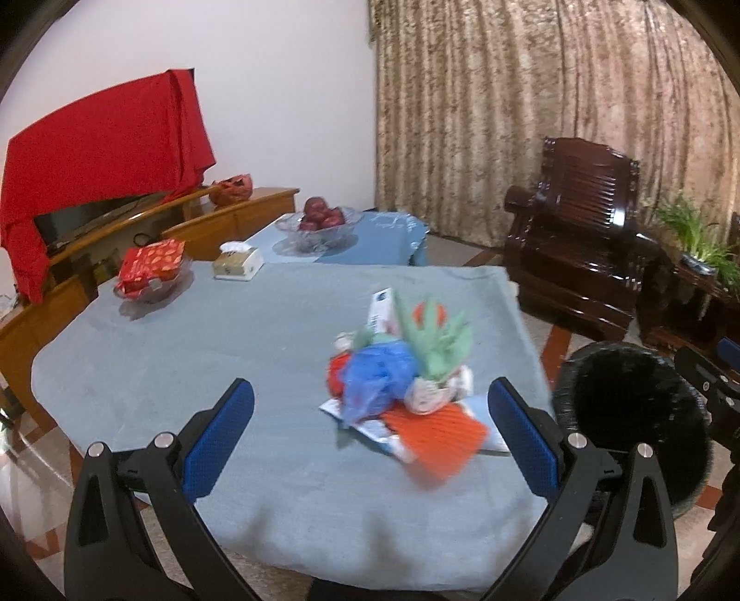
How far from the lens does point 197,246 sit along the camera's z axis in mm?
1178

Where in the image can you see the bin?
(634, 412)

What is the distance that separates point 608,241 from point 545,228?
0.447m

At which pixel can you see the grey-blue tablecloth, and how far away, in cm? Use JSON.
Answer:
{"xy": [208, 342], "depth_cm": 46.1}

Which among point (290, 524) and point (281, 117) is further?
point (281, 117)

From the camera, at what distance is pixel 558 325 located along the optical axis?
1247mm

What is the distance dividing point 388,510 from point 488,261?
1.983 m

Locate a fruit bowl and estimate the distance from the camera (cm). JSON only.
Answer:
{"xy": [319, 221], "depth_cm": 79.0}

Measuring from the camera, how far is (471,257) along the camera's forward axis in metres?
2.026

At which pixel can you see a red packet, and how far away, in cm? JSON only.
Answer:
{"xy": [151, 272], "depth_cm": 55.0}

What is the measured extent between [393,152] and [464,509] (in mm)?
2681

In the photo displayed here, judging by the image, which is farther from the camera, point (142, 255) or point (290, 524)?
point (142, 255)

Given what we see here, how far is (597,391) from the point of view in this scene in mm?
378

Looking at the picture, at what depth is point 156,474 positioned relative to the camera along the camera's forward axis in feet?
0.158

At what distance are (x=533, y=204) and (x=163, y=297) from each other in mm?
1529

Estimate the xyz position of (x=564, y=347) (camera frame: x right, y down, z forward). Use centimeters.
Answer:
(90.0, 20.6, 110.5)

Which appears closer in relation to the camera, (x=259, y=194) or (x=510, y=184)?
(x=259, y=194)

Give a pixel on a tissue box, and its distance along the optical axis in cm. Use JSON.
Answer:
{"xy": [238, 263], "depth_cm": 64.9}

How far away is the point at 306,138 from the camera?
1855mm

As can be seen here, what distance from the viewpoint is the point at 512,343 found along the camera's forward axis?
0.411 m

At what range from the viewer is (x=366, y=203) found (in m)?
2.619

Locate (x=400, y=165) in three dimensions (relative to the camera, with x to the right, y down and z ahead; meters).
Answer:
(0.255, -1.259, 2.375)

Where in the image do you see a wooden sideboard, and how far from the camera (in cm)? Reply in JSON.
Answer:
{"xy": [139, 230], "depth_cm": 113.8}
